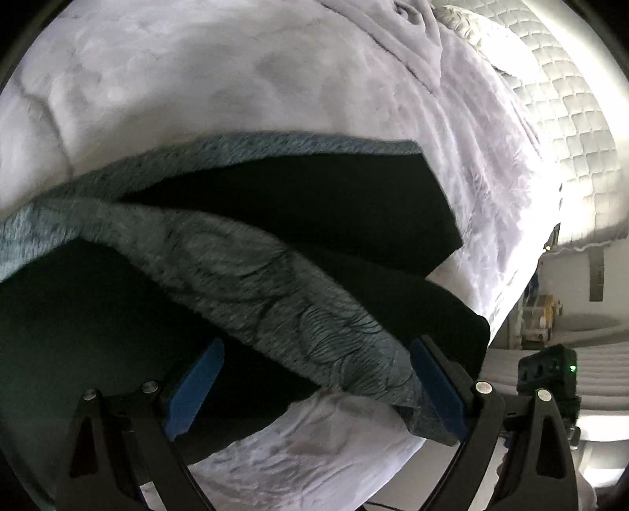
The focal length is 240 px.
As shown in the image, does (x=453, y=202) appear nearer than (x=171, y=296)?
No

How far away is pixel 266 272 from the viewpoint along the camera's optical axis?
121mm

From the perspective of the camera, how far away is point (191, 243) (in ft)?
0.35

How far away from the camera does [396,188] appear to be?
7.97 inches

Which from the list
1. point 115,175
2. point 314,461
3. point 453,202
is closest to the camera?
point 115,175

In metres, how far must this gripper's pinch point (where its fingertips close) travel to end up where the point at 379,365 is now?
0.04

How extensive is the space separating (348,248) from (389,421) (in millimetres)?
153

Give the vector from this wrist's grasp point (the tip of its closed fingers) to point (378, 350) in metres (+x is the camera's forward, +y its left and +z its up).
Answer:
(0.001, -0.037, -0.013)

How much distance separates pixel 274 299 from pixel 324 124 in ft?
0.49

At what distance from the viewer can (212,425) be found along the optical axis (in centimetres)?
11.2

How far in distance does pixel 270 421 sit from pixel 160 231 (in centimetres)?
12.7

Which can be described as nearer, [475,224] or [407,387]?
[407,387]

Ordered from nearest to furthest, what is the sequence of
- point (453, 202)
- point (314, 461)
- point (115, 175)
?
point (115, 175), point (314, 461), point (453, 202)

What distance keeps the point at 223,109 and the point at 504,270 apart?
43.5cm

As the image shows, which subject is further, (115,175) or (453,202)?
(453,202)

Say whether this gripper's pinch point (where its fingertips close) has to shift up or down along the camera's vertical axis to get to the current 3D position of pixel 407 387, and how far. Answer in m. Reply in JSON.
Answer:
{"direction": "down", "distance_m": 0.045}

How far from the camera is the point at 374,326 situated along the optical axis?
13.1 cm

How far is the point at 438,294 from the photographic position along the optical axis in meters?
0.17

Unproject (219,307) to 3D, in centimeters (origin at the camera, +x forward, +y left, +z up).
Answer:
(11.6, 4.9, -2.1)

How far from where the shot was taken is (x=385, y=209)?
7.55 inches

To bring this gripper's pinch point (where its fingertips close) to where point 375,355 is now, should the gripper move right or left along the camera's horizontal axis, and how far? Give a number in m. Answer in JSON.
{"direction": "right", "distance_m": 0.035}

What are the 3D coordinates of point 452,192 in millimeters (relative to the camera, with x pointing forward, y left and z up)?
(270, -178, 97)

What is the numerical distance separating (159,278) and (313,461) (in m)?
0.16

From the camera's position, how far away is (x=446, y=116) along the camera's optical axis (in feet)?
0.96

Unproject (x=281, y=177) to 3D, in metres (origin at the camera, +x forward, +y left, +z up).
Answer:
(0.148, 0.022, 0.057)

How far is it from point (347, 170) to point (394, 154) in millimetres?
73

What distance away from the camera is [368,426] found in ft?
0.54
